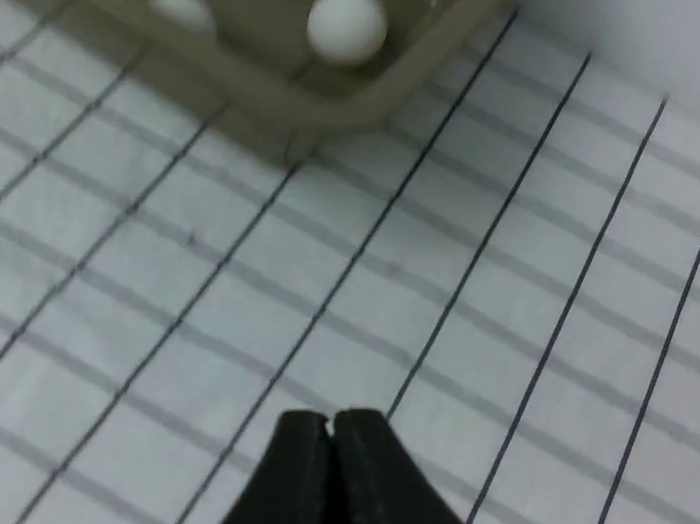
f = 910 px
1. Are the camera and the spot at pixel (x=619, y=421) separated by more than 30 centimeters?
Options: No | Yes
Yes
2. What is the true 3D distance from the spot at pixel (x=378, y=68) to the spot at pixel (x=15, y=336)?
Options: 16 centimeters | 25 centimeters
25 centimeters
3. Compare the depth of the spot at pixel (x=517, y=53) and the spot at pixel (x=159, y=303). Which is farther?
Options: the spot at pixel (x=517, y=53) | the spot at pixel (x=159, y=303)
the spot at pixel (x=517, y=53)
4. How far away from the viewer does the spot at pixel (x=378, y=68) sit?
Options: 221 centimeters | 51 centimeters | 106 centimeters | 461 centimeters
51 centimeters
